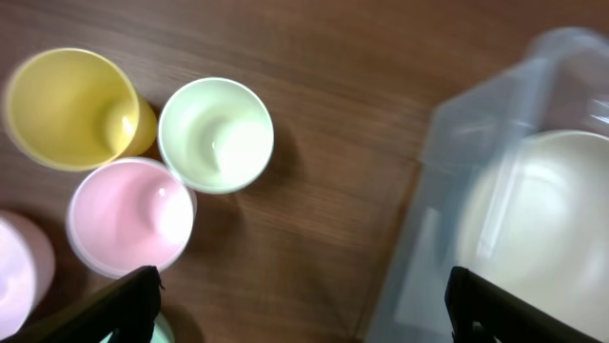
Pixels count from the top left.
(1) After a pan to centre the yellow cup at [81, 119] that stops halfway, on which side of centre does the yellow cup at [81, 119] remain, left or right?
Solution: left
(2) Should a planner that only sees the left half of the picture be able to grasp the pink cup at [26, 251]?
Solution: yes
(3) If the image were rotated a full 360 degrees, which side would the pale pink bowl at [131, 210] be on, left or right?
Solution: left
(4) If detections are sorted by top-left-origin y in ascending order, which comes first, the yellow cup at [81, 119] or the pink cup at [26, 251]?
Solution: the yellow cup
